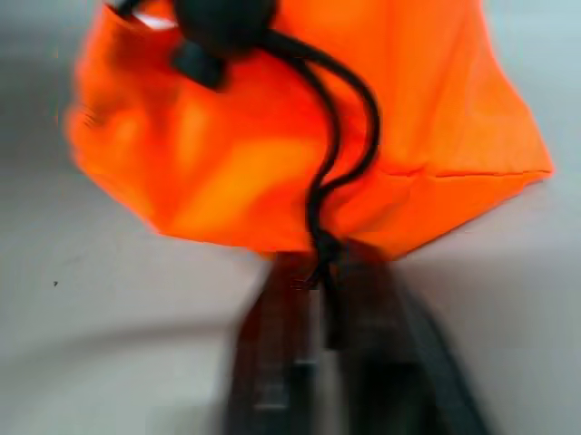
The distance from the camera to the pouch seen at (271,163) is 8cm.
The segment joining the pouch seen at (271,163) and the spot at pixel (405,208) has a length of 4cm.
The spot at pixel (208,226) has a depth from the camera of 9cm.
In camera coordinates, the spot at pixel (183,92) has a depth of 8cm.
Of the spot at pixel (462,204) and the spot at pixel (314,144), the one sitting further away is the spot at pixel (462,204).
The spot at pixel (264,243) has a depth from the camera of 9cm.
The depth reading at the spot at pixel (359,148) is 9cm.
